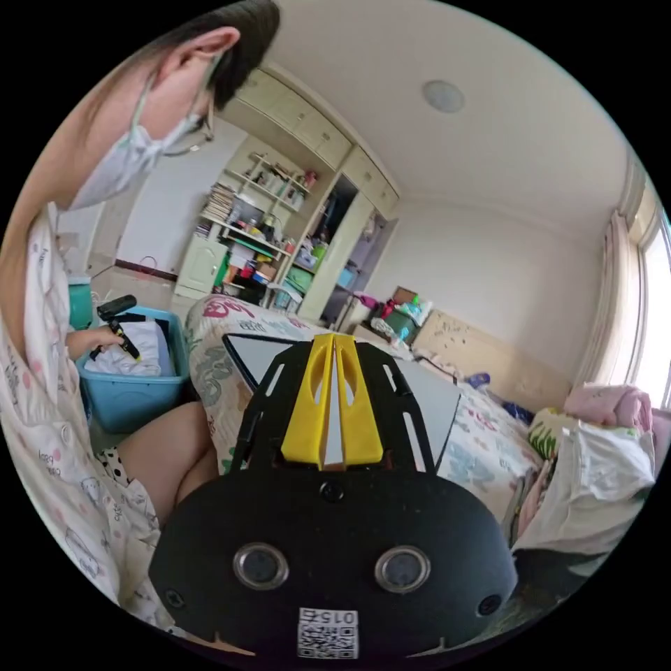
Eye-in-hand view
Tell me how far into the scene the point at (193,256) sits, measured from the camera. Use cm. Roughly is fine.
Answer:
roughly 218 cm
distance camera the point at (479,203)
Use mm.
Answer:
roughly 2681 mm
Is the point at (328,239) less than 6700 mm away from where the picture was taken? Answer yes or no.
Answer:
yes
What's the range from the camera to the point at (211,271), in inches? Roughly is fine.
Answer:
roughly 96 in
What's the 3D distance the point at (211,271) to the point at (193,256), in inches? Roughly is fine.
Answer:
roughly 14 in
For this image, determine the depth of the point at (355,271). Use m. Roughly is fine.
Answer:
roughly 4.37 m
